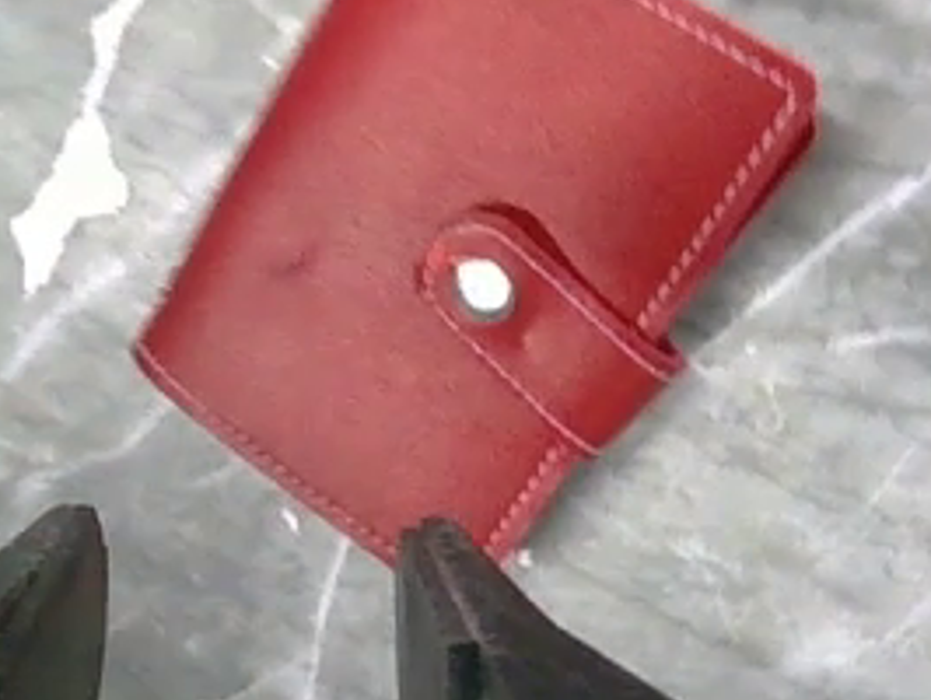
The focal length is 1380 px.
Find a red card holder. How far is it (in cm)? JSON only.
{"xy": [481, 194], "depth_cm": 21.4}
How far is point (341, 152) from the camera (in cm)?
22.4
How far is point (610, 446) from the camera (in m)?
0.234
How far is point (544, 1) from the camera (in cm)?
20.2
